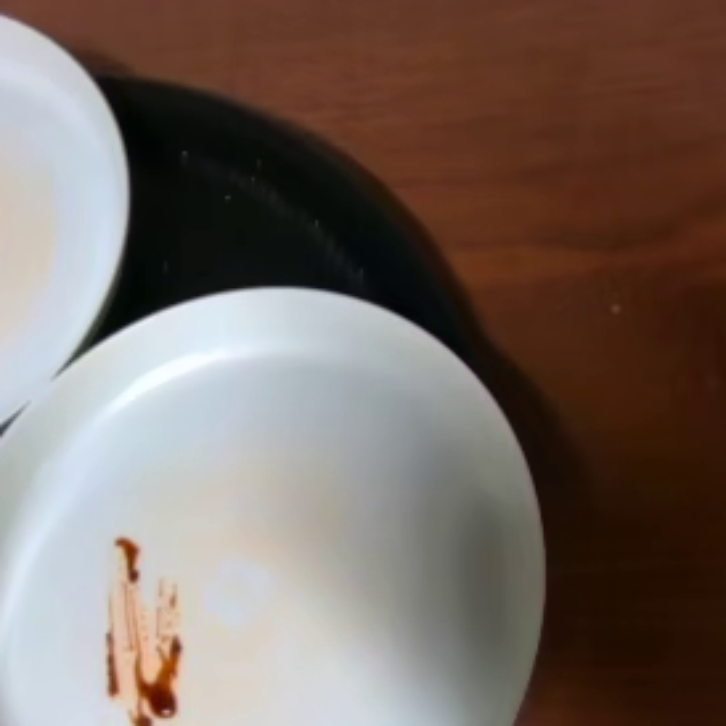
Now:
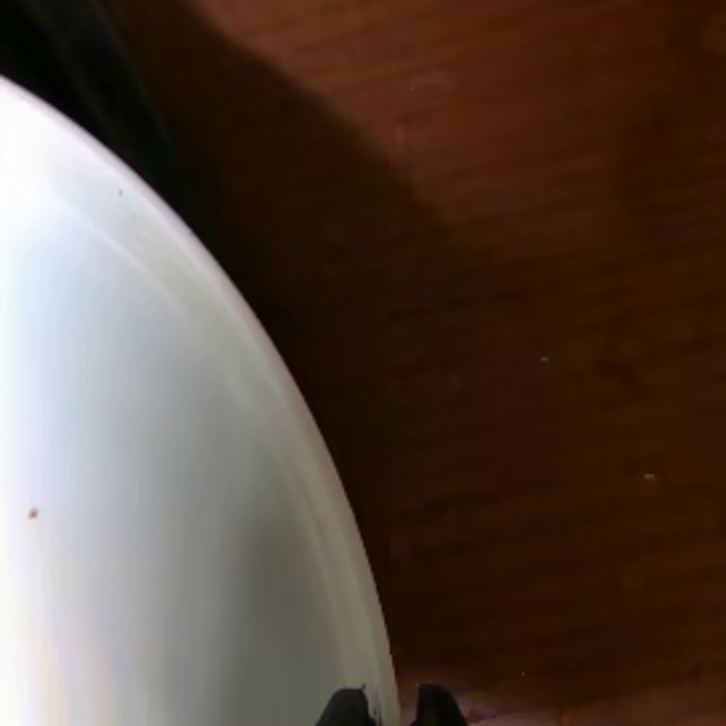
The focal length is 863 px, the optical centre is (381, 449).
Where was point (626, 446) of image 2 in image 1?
[648, 539]
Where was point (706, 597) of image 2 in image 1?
[680, 619]
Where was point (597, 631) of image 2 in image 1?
[622, 627]
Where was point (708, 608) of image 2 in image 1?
[681, 625]
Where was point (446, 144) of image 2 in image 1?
[580, 391]
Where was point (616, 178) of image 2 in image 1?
[657, 419]
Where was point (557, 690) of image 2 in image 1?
[598, 653]
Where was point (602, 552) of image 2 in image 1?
[630, 588]
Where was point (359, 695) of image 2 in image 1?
on the gripper
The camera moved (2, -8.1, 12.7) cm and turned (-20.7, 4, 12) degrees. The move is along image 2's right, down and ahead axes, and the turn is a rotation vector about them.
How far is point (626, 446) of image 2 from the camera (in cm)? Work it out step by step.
Same point in image 1: (648, 539)
Lens distortion: small
Corrected for the turn = (648, 539) rotated by (20.7, -4, -12) degrees = (572, 172)
Parallax in y = 172 - 446 = -274 px
Pixels from centre = 172 - 449 = -277 px
Depth = (focal length * move down - pixels from centre * move ahead) / parallax = (863 * (-8.1) - (-277) * 12.7) / (-274) = (-6990.3 - (-3517.9)) / (-274) = -3472.4 / (-274) = 12.7 cm
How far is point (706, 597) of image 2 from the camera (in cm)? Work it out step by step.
Same point in image 1: (680, 619)
Lens distortion: small
Corrected for the turn = (680, 619) rotated by (20.7, -4, -12) degrees = (611, 246)
Parallax in y = 246 - 597 = -351 px
Pixels from centre = 246 - 449 = -203 px
Depth = (focal length * move down - pixels from centre * move ahead) / parallax = (863 * (-8.1) - (-203) * 12.7) / (-351) = (-6990.3 - (-2578.1)) / (-351) = -4412.2 / (-351) = 12.6 cm
